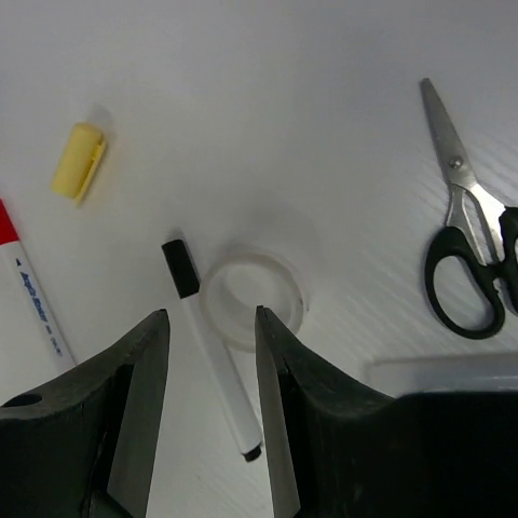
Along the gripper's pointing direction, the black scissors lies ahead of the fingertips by 1.9 inches.
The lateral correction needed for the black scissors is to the right.
